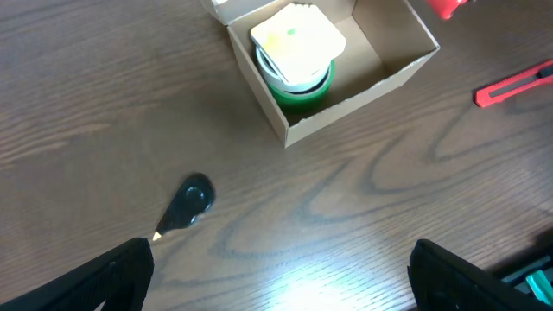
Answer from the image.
the tape roll near column 271, row 78 L-R distance from jaws: Left: 0.7 centimetres
L/R of the box near column 392, row 44 w.r.t. gripper: Right
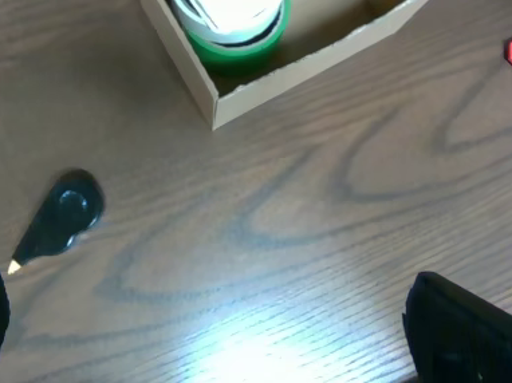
the box near column 347, row 15 L-R distance from jaws: Right: 13.3 centimetres
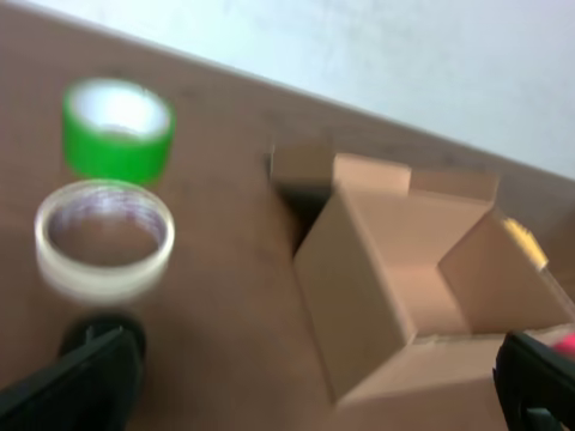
the tape roll near column 117, row 115 L-R distance from jaws: Left: 18.4 centimetres
